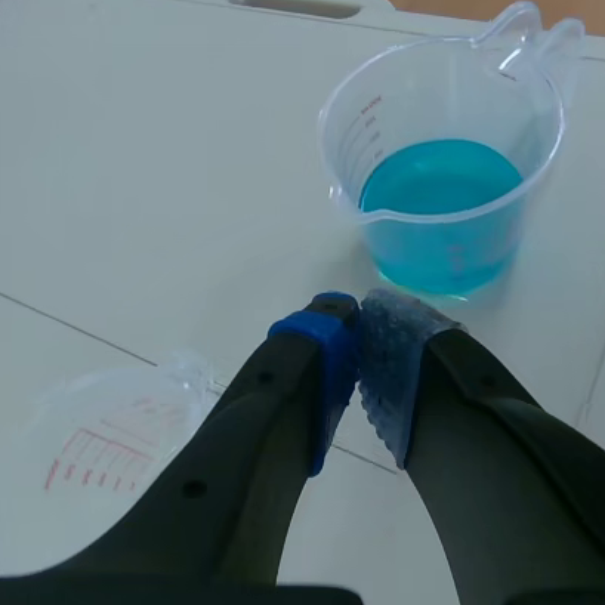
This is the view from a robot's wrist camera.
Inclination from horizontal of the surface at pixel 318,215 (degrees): 0
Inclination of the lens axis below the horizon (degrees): 61
